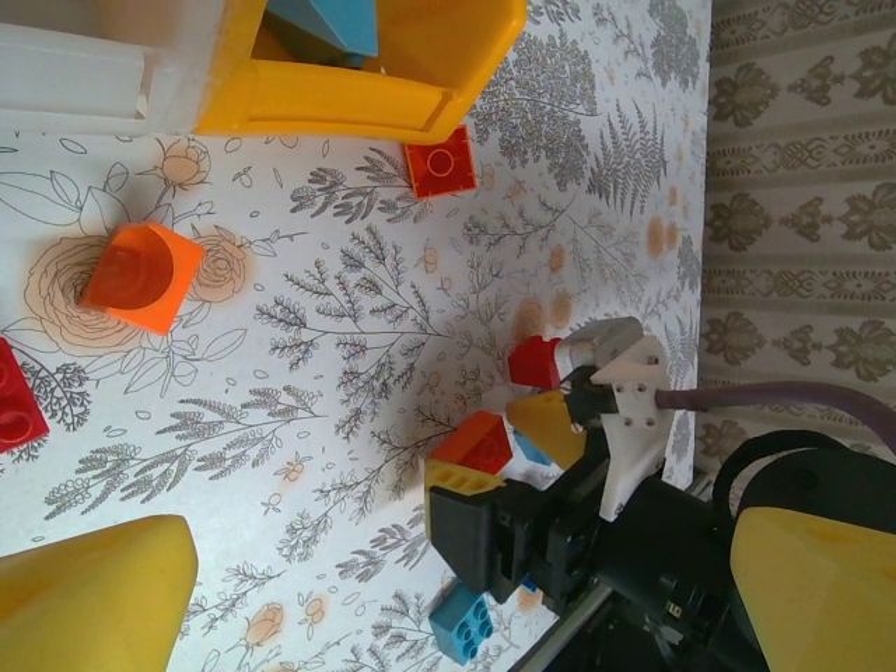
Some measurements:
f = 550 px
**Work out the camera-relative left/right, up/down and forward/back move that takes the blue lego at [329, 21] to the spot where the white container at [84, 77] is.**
left: 5.2 cm, then down: 4.8 cm, then back: 5.8 cm

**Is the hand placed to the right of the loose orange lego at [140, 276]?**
yes

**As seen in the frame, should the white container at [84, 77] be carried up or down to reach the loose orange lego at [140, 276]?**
down

